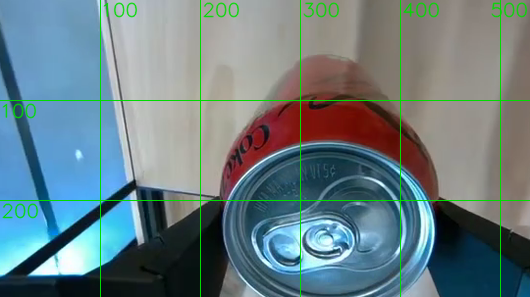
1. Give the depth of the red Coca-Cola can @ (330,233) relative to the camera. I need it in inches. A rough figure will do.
Estimated at 3 in.
